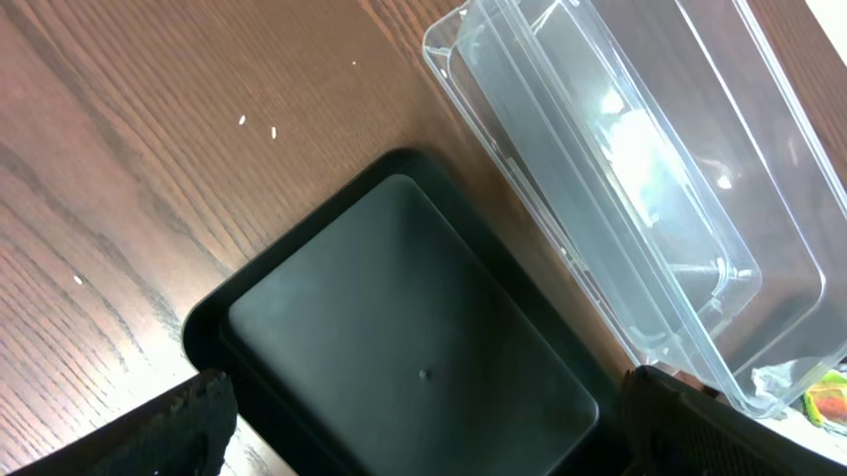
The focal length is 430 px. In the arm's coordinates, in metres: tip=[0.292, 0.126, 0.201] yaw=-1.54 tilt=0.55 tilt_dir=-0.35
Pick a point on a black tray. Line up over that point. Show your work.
Black tray: at (406, 362)
Spot straight below the gripper: (356, 303)
Gap right in the image ≈ 0.035 m
Gap up in the image ≈ -0.042 m
Image right, in the arm's axes = (cos(yaw), sin(yaw)) = (cos(-1.54), sin(-1.54)) = (0.031, -1.000)
Image up, in the arm's axes = (-sin(yaw), cos(yaw)) = (1.000, 0.031)
Move = gap right · image right + gap up · image up = 0.035 · (0.031, -1.000) + (-0.042) · (1.000, 0.031) = (-0.041, -0.036) m
Goal = tip + move = (0.292, 0.126) + (-0.041, -0.036) = (0.251, 0.090) m
Length of the move = √((-0.041)² + (-0.036)²) = 0.055 m
Lined up to begin with (within 0.02 m)? 0.055 ≥ 0.02, so no
